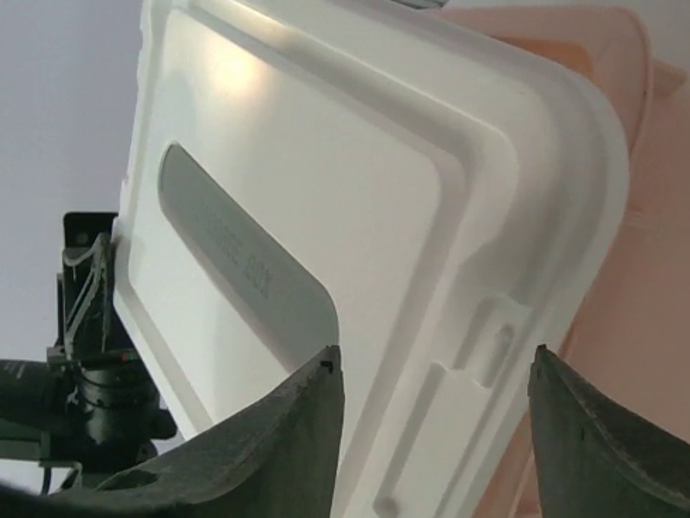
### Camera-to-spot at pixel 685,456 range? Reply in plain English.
The spot at pixel 685,456 is at a depth of 76 millimetres.

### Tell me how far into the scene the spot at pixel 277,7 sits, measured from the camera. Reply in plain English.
The depth of the spot at pixel 277,7 is 212 millimetres.

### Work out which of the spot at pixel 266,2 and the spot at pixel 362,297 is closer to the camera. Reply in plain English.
Of the two, the spot at pixel 266,2 and the spot at pixel 362,297, the one nearest the camera is the spot at pixel 362,297.

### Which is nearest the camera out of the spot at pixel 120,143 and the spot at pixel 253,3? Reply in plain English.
The spot at pixel 120,143 and the spot at pixel 253,3 differ in depth, and the closer of them is the spot at pixel 253,3.

